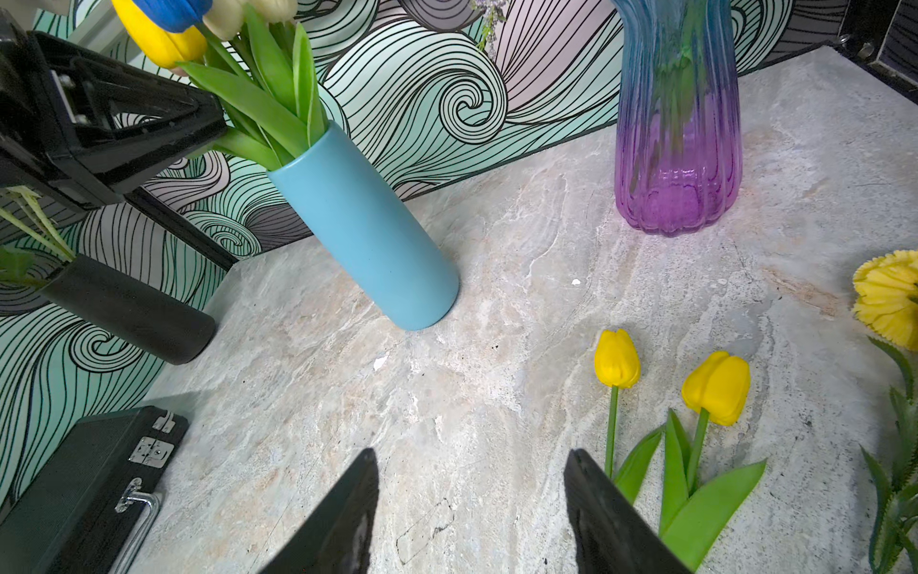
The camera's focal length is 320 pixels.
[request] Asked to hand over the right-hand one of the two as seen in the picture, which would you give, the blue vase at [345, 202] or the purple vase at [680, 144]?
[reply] The purple vase
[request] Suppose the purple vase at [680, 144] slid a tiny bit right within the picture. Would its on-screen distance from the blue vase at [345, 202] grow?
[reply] Yes
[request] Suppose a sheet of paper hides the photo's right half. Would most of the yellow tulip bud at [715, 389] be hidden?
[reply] Yes
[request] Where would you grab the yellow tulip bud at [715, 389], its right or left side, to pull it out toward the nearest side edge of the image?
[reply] Right
